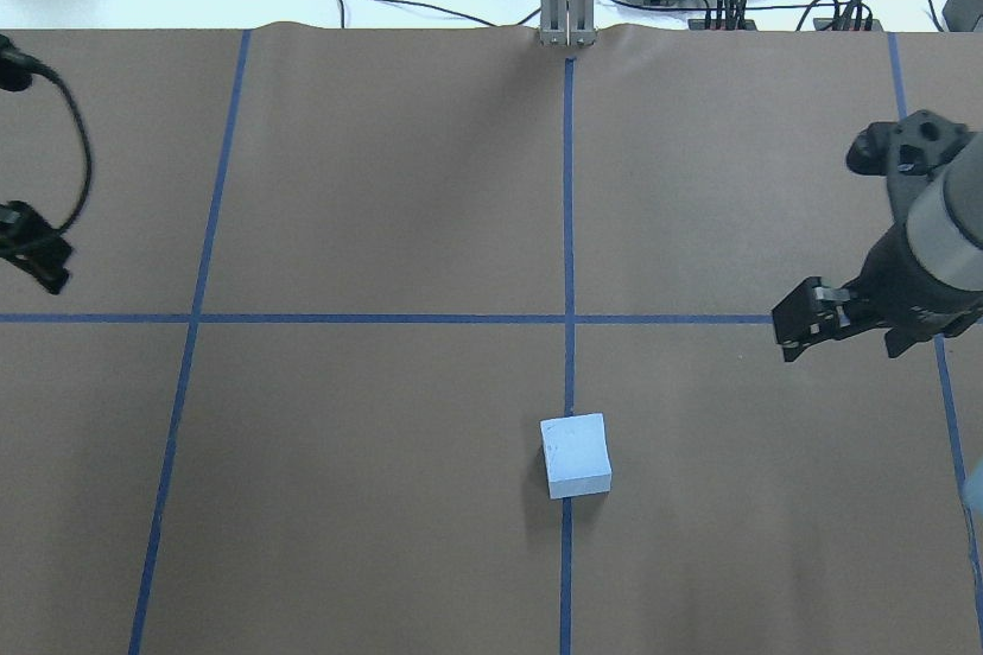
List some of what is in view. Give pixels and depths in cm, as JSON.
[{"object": "aluminium frame post", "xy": [566, 19], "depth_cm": 98.9}]
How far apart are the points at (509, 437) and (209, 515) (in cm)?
30.5
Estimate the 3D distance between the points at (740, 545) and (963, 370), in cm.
31.4
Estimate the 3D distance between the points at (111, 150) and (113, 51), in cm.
14.9
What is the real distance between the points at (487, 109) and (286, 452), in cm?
47.0
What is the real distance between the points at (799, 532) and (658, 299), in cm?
29.0
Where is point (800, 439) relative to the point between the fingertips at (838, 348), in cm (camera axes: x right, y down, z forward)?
1.2, 8.0, 16.9
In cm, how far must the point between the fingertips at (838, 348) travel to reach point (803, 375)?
19.7
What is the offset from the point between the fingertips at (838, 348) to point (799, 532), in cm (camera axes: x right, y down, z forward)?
0.2, 17.1, 13.6
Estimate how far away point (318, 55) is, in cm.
102.5
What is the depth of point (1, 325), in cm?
89.0
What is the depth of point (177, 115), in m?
0.984
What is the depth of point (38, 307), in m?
0.893
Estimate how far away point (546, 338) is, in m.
0.891
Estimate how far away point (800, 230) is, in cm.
94.1
